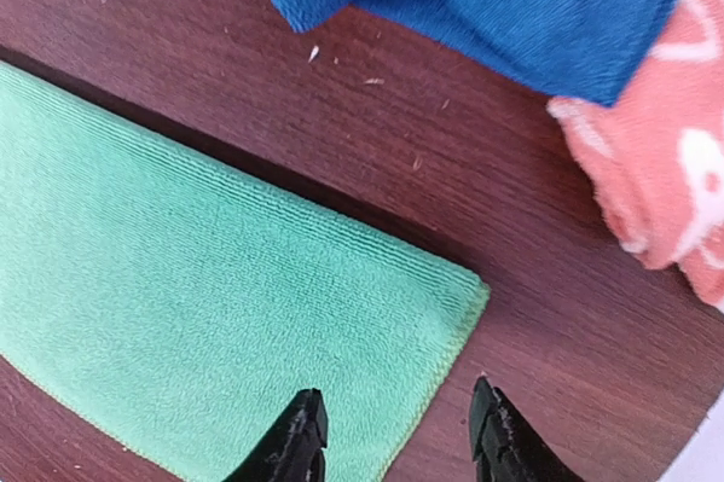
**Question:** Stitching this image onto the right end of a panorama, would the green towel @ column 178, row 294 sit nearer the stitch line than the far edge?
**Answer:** yes

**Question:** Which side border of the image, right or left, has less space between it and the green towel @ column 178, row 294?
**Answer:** left

